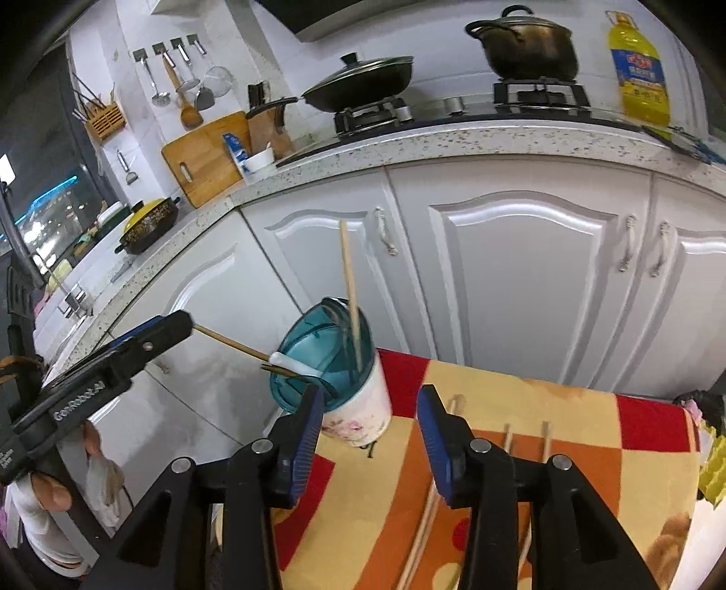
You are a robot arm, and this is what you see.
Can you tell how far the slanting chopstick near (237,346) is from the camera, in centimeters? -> 26.1 centimeters
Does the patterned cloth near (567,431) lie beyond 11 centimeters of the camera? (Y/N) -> Y
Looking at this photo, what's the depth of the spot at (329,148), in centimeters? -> 49.5 centimeters
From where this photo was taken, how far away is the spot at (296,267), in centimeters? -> 75.3 centimeters
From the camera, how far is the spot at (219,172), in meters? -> 0.808 meters
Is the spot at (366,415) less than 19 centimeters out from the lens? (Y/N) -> N
